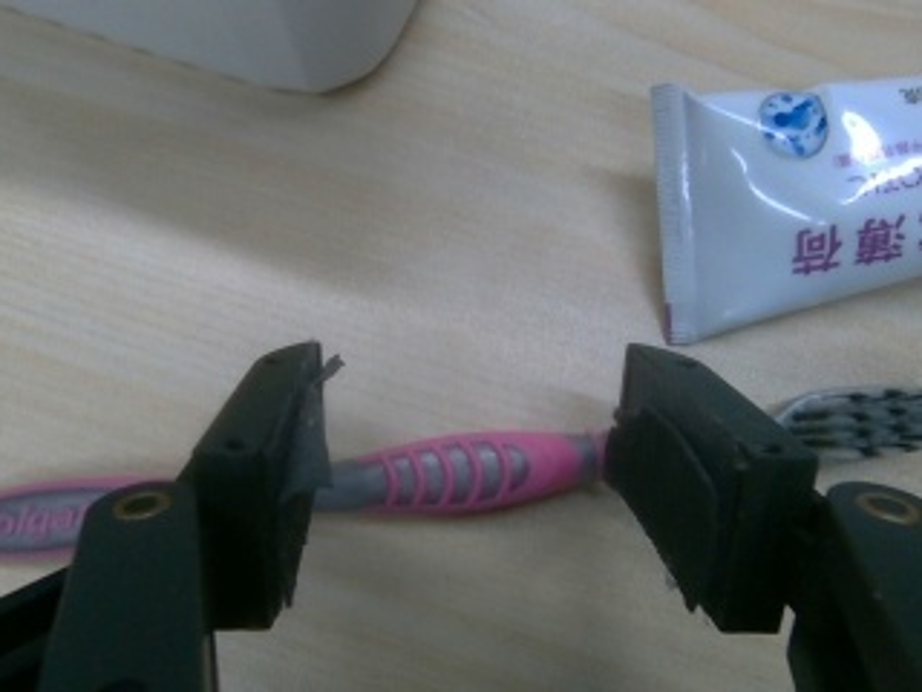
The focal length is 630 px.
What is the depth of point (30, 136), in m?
0.137
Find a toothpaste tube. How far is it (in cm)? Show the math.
Position in the image: (839, 188)
Edge pixels: (838, 86), (847, 293)
Span in pixels = √((847 − 838)² + (293 − 86)²) = 207 px
Physical span ≈ 3.6 cm
Depth = focal length × physical span / span in pixels = 630 × 3.6 / 207 = 11.0 cm
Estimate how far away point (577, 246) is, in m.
0.128
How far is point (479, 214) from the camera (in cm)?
13.0
